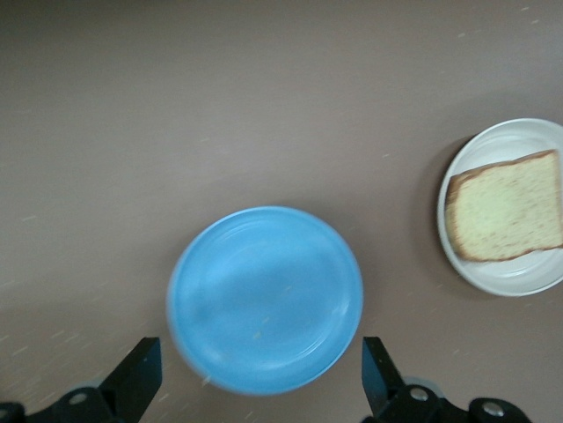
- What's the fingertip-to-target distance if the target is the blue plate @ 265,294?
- about 20.8cm
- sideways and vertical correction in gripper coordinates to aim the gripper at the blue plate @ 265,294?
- left 1.1cm, down 4.2cm
